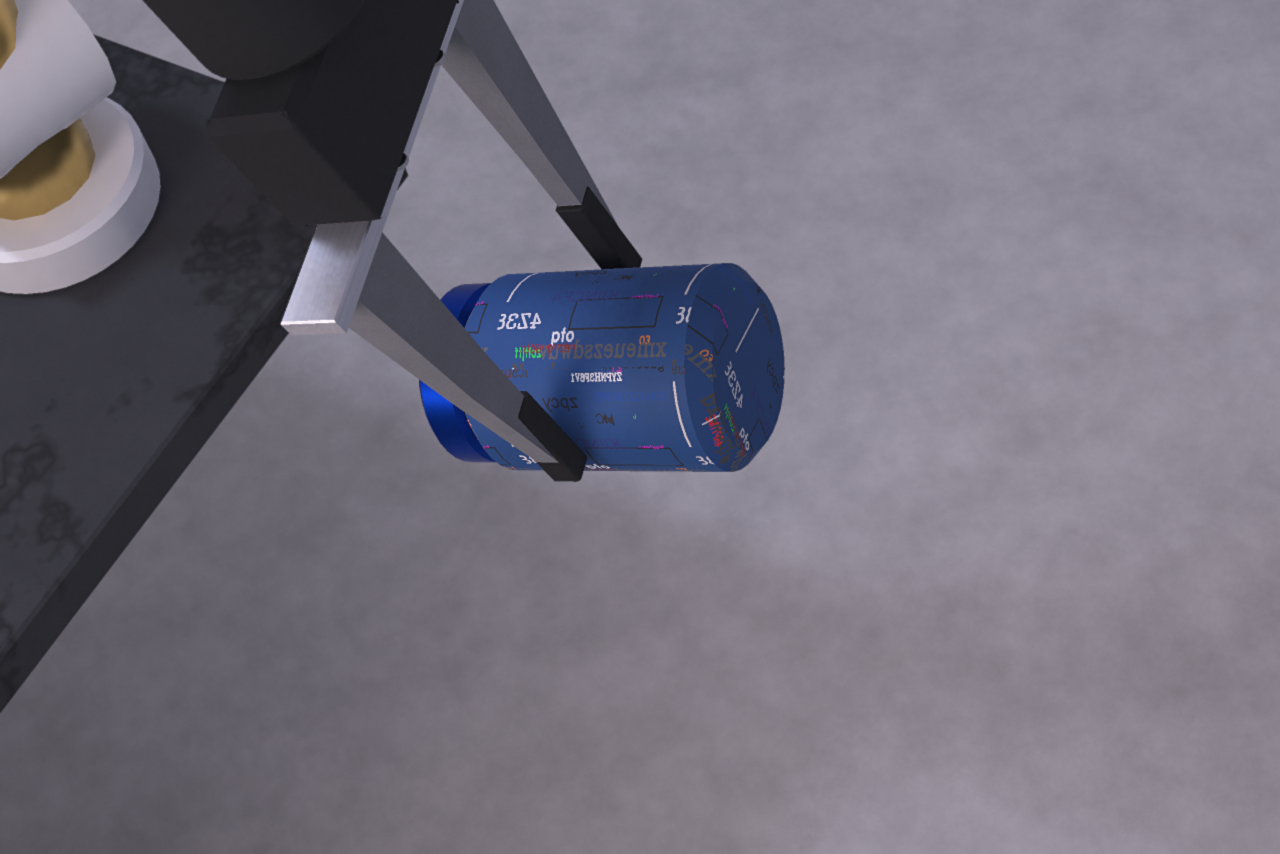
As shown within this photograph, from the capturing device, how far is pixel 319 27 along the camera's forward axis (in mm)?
440

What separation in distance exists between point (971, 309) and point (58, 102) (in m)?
1.033

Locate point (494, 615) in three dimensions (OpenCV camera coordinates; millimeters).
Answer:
(-129, 167, 1661)

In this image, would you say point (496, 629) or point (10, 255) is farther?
point (496, 629)

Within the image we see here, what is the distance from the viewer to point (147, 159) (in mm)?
1021

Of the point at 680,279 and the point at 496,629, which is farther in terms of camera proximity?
the point at 496,629

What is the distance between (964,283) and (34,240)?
3.366ft

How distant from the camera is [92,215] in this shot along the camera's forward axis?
990 mm

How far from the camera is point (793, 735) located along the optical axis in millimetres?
1566

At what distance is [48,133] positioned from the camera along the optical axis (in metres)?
0.954

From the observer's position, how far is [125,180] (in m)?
1.001

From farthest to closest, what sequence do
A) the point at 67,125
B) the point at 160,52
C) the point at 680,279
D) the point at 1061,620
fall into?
1. the point at 160,52
2. the point at 1061,620
3. the point at 67,125
4. the point at 680,279

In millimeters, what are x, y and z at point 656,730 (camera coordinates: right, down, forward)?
(14, 256, 1583)

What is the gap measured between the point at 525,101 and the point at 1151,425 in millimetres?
1244

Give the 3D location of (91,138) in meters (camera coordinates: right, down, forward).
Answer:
(-0.298, -0.157, 1.021)

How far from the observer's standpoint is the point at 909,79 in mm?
1945

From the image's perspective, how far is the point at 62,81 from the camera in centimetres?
93.8

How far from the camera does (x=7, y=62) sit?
36.14 inches

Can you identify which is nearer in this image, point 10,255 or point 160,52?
point 10,255

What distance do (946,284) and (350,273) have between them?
1381 millimetres

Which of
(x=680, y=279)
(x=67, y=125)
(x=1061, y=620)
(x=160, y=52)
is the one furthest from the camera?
(x=160, y=52)

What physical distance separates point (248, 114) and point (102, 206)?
57.9cm

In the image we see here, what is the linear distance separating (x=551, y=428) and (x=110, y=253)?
1.715 ft
